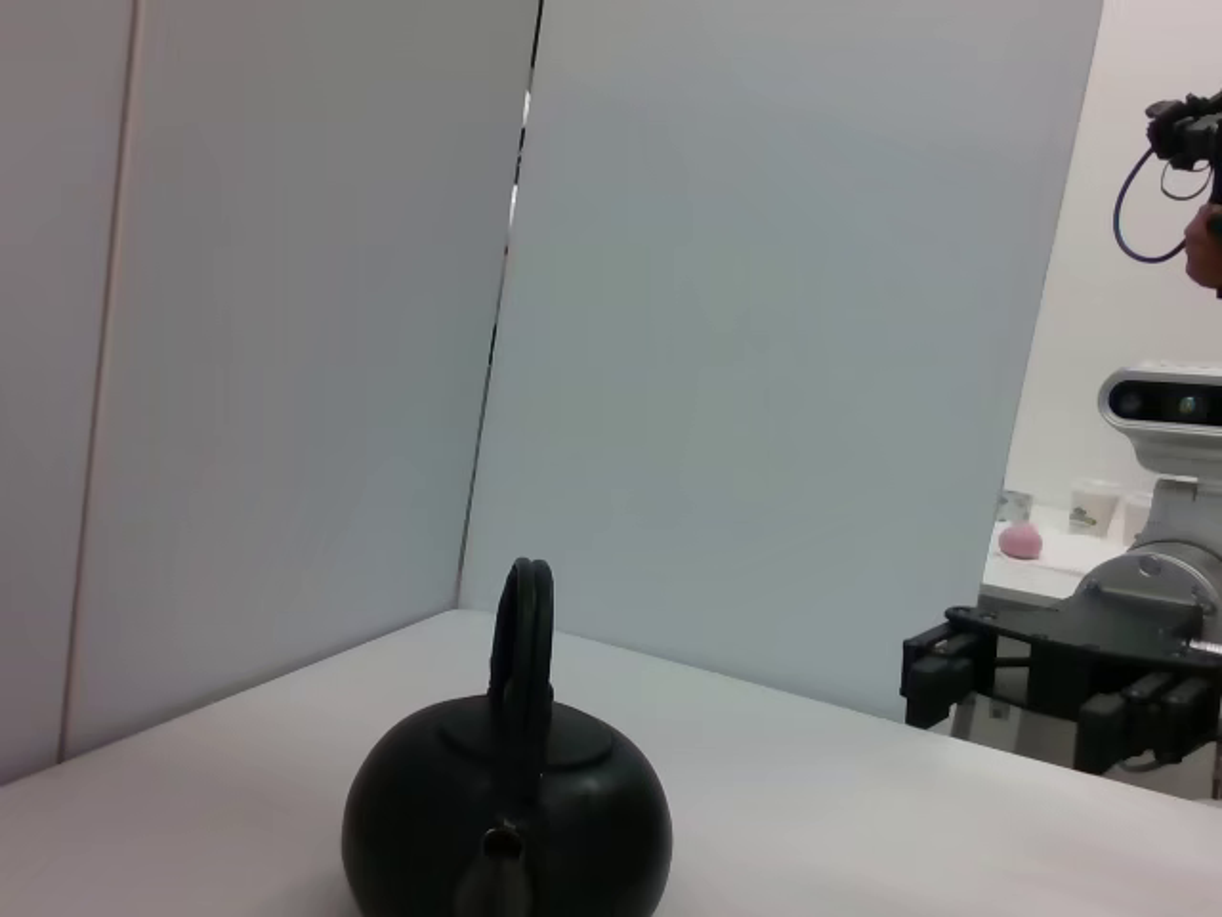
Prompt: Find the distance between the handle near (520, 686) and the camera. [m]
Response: Approximately 0.451m.

